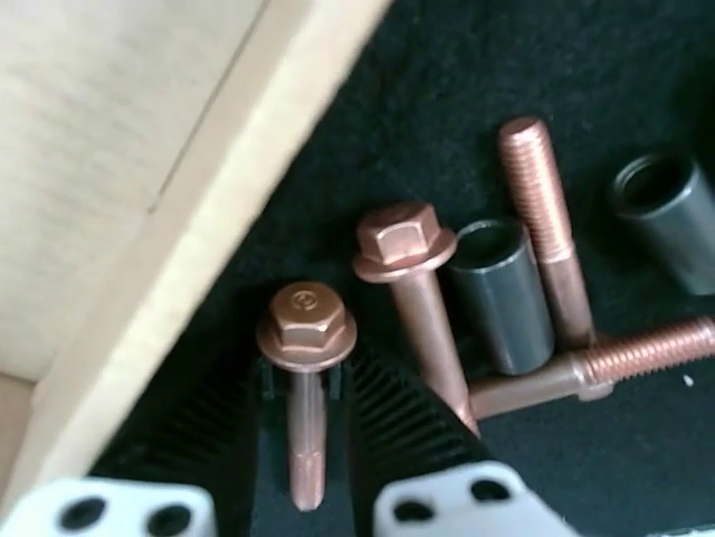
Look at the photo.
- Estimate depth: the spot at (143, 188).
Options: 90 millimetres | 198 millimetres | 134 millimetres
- 90 millimetres
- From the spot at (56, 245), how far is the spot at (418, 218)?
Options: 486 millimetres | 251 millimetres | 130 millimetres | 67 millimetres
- 67 millimetres
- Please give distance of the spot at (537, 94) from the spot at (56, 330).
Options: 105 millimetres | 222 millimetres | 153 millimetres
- 105 millimetres
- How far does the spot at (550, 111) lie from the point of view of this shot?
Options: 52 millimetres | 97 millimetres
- 97 millimetres
